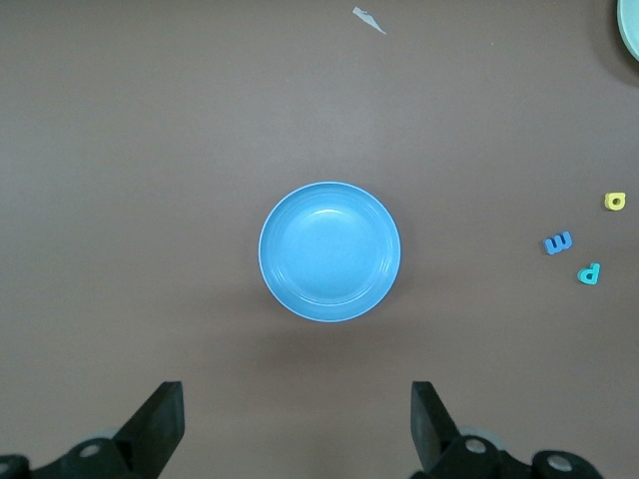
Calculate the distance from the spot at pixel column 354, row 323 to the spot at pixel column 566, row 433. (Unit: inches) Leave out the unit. 14.8
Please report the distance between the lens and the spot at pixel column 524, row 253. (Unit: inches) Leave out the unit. 22.1
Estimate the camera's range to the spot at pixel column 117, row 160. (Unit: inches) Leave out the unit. 21.4
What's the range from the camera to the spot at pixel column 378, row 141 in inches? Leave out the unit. 21.3
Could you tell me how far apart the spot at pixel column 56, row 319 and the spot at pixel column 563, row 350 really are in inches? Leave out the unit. 30.0
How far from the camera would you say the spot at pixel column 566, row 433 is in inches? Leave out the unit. 23.4
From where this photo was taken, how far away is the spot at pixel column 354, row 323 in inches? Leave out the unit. 22.6
